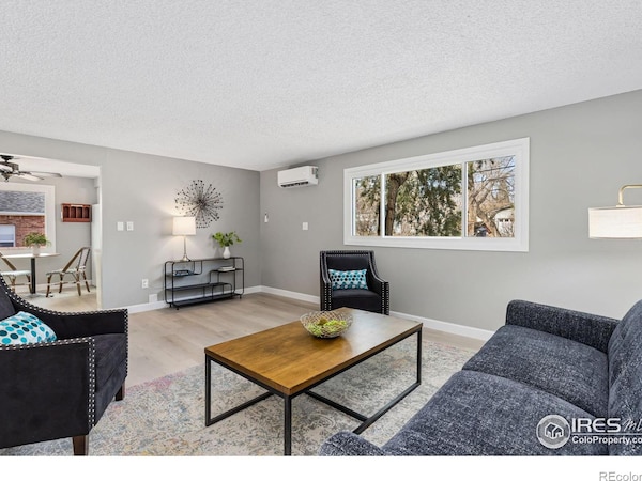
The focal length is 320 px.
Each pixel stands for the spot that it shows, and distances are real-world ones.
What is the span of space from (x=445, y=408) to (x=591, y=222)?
1805mm

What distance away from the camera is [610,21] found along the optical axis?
1728 millimetres

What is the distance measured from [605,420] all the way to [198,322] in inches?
153

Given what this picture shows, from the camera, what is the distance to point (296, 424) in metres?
1.89

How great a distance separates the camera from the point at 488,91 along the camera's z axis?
8.47 ft

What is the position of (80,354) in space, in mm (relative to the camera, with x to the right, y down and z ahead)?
(-1130, 536, 1530)

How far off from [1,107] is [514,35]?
413cm

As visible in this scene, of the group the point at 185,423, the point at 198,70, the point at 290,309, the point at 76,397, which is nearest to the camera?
the point at 76,397

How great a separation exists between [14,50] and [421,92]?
2777 millimetres

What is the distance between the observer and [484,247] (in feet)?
11.1

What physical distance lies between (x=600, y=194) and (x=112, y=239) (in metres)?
5.51

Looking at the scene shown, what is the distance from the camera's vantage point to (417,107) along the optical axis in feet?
9.61

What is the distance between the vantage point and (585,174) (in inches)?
110

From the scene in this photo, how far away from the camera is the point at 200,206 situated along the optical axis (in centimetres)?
530

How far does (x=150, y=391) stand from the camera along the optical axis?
2.30 metres

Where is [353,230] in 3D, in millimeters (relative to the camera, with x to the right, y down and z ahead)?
(477, -149, 4677)

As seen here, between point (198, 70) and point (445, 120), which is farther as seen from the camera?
point (445, 120)

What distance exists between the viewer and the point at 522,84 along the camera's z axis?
2.47m

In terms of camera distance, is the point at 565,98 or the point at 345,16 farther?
the point at 565,98

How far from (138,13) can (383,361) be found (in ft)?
9.49

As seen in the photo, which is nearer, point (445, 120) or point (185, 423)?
point (185, 423)

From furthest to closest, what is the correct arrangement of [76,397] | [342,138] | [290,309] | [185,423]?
[290,309], [342,138], [185,423], [76,397]

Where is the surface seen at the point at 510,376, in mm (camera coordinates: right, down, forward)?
(924, 663, 1552)
